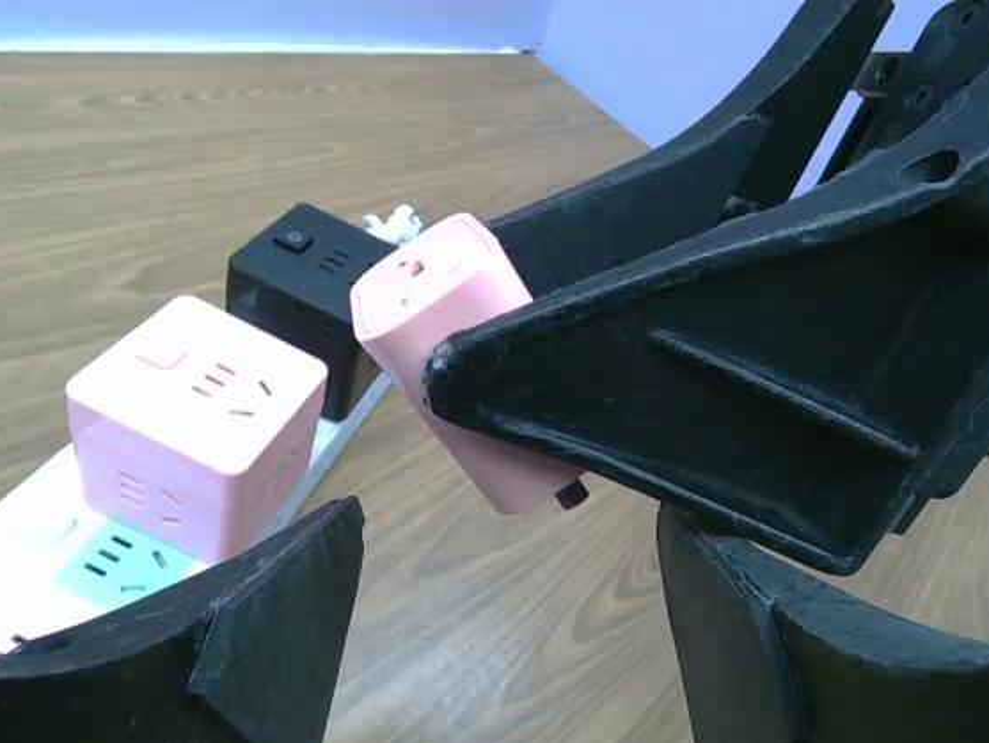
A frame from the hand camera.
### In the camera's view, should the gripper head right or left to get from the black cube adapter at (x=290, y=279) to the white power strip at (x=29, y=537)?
left

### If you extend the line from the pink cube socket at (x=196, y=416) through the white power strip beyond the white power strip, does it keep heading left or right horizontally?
left

